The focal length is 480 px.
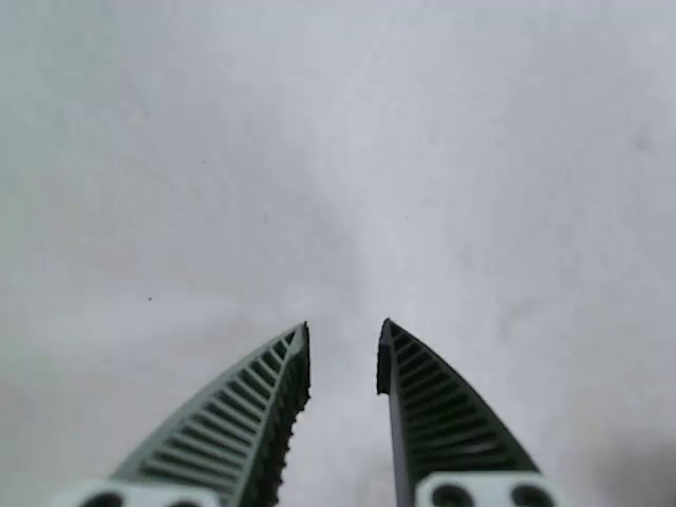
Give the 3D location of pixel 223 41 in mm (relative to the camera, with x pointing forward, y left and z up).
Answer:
(125, 30, 56)

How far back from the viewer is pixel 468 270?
13.6 cm

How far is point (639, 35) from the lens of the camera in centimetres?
13.2

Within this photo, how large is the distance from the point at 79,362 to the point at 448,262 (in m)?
0.106

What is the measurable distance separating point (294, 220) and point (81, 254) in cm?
5.8

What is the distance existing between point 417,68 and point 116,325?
108 mm

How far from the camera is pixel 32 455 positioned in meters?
0.135

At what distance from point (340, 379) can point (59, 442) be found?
8.1 cm

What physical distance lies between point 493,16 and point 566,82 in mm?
27

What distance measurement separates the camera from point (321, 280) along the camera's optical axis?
0.134 metres

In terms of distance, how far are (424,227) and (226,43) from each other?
0.072m

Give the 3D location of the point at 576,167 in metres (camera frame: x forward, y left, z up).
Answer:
(0.134, -0.067, 0.025)

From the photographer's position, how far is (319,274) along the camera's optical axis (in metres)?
0.133

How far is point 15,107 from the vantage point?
12.4 cm

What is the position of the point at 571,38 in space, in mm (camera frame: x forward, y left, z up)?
(130, -64, 59)

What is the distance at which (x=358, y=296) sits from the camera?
135mm

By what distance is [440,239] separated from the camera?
5.29 inches

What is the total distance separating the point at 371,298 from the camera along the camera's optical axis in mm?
135
